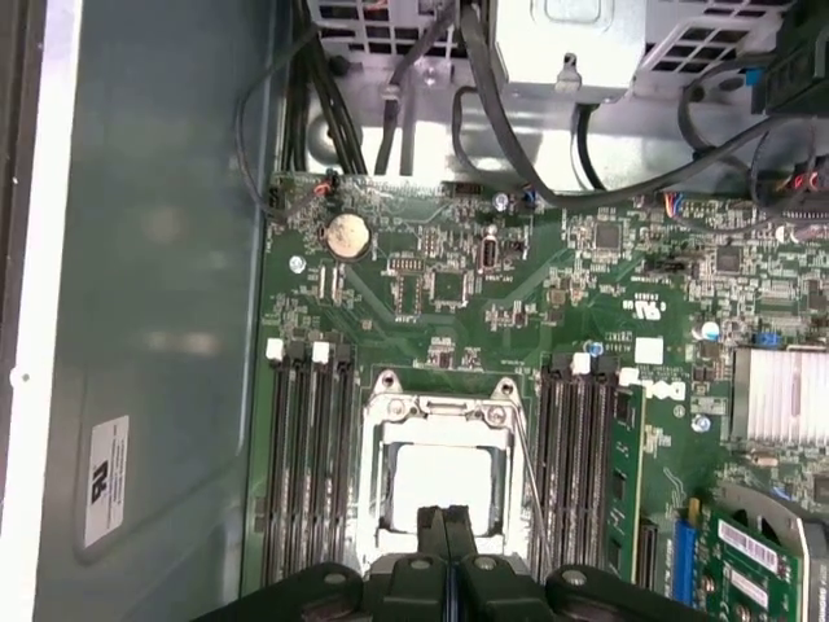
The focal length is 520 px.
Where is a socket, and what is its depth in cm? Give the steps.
Position in the image: (386, 421)
Edges: (360, 469), (531, 469)
Apparent size = 531 - 360 = 171 px
Physical size: about 8.0 cm
Distance = focal length * physical size / apparent size = 520 * 8.0 / 171 = 24.3 cm
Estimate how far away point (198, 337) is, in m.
0.187
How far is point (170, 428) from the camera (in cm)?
16.7
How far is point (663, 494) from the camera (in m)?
0.241
